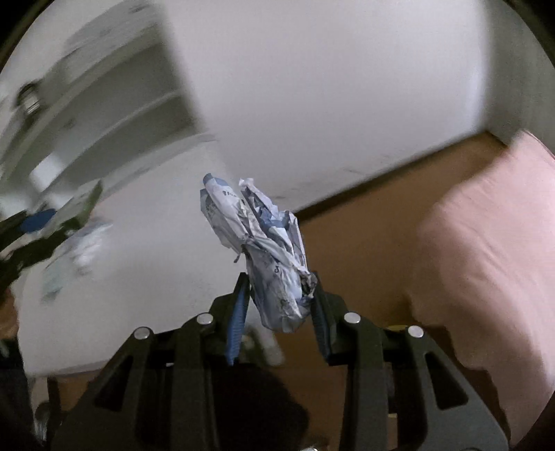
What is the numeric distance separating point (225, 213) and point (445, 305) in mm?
524

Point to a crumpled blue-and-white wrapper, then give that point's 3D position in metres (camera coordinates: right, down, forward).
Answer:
[264, 249], at (-0.008, 0.011, 0.112)

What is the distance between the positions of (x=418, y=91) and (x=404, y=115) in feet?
0.601

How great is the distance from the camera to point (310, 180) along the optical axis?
37.08 inches

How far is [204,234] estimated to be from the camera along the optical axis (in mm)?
226

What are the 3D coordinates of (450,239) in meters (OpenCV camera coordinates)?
(0.413, 0.026, 0.386)

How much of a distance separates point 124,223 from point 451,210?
723 mm

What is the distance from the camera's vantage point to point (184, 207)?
26.7 cm

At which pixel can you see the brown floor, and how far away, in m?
[364,249], 0.884 m

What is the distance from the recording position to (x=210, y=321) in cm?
7.7

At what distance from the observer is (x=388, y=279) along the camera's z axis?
76.9 cm

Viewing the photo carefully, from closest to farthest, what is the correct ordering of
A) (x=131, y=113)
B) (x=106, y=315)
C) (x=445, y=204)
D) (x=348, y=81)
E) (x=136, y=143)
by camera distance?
(x=106, y=315)
(x=131, y=113)
(x=445, y=204)
(x=136, y=143)
(x=348, y=81)

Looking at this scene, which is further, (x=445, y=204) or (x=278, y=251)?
(x=445, y=204)

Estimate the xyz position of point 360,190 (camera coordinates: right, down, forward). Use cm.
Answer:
(45.4, -20.9, 110.5)

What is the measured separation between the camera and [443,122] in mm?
1007

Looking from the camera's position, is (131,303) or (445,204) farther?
(445,204)

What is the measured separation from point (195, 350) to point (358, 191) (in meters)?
1.170

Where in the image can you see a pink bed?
[486, 249]

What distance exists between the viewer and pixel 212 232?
0.225 meters

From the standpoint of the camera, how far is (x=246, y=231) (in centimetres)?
12.2
